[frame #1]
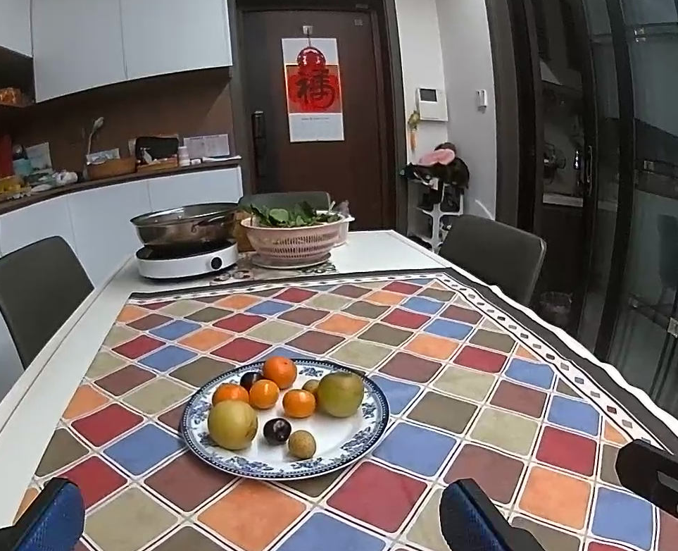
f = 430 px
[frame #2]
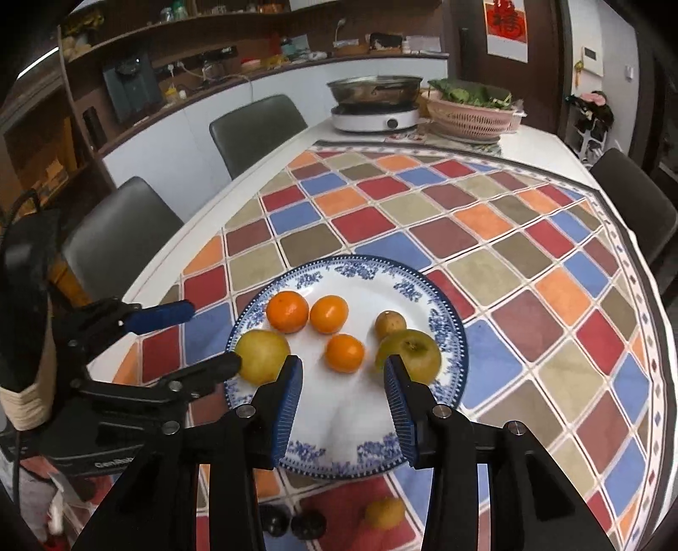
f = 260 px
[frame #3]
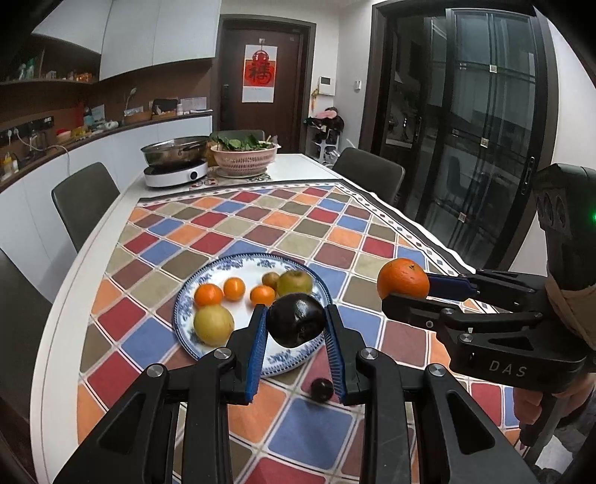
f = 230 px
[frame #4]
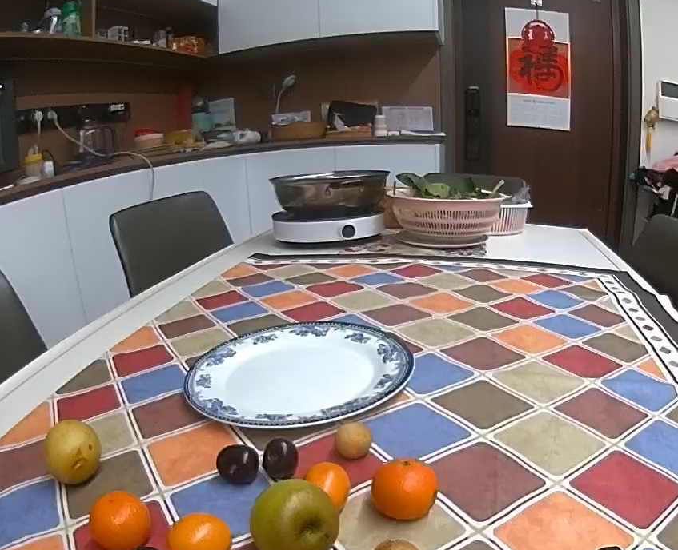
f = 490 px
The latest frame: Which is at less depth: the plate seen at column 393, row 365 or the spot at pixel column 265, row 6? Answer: plate seen at column 393, row 365
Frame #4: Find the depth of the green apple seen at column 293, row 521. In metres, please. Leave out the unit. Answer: 0.23
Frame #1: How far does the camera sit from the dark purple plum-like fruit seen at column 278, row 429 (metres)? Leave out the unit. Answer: 0.39
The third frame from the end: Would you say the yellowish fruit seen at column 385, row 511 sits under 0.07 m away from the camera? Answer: No
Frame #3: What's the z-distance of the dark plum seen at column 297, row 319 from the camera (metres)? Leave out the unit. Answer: 0.10
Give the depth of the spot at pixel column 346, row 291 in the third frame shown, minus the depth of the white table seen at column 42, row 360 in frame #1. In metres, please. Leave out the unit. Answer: -0.22
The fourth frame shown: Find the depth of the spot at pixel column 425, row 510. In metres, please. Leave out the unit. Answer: 0.26
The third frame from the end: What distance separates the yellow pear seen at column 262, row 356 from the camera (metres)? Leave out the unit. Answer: 0.19
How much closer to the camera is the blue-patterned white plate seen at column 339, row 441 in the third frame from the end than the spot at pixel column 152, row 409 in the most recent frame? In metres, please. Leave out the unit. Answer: 0.25
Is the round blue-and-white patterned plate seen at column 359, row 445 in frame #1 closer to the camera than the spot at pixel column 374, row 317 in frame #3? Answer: No
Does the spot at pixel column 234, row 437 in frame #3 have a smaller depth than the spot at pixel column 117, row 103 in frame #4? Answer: Yes
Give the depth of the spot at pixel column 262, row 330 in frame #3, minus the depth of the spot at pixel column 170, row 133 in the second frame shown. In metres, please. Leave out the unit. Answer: -0.59
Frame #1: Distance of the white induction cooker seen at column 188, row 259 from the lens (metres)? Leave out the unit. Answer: 0.91
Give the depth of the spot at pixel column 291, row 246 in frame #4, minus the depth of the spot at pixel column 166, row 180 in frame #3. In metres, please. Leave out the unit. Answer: 0.44
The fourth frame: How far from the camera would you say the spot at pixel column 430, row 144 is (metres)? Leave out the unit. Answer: 2.10
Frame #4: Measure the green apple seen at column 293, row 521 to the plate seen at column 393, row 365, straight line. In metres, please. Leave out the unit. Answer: 0.24
